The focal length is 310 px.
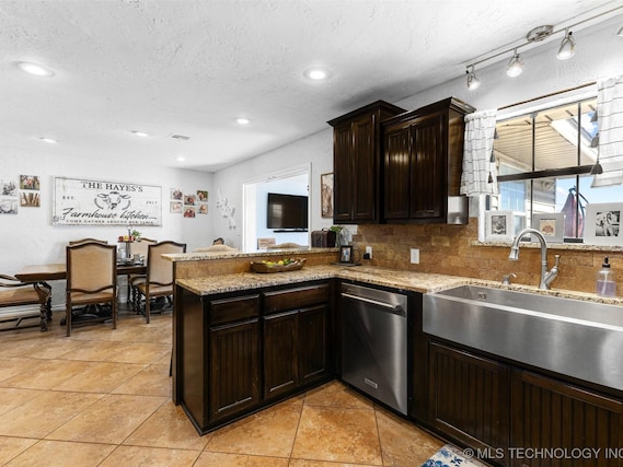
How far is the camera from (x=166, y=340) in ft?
11.4

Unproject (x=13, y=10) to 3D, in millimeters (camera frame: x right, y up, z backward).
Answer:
(-1570, 1178, -1657)

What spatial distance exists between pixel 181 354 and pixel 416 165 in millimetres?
2158

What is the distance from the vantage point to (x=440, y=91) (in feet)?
8.38

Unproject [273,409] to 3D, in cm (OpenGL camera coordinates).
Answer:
(-26, -122, -216)

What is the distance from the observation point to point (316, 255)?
3.05m

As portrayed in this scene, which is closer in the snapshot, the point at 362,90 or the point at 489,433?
the point at 489,433

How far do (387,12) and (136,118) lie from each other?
8.92 ft

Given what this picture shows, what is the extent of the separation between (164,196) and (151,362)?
138 inches

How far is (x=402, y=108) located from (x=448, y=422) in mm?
2408

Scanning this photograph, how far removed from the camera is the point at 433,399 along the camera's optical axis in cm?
186

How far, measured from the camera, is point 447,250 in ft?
8.14

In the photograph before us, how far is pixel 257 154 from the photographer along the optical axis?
190 inches

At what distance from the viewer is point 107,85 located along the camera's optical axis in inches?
99.4

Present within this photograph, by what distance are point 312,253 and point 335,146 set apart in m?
1.04

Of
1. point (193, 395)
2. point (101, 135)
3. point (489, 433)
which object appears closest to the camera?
point (489, 433)

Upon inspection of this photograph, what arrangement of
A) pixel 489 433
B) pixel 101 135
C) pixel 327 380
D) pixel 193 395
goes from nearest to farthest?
pixel 489 433, pixel 193 395, pixel 327 380, pixel 101 135

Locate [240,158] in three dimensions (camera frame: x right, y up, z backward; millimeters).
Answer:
(-1143, 1215, -5034)

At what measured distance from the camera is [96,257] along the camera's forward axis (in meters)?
3.75

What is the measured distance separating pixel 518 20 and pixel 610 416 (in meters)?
1.99

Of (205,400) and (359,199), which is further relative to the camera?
(359,199)

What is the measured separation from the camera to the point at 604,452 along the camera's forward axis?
1.26 m

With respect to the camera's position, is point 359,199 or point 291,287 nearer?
point 291,287
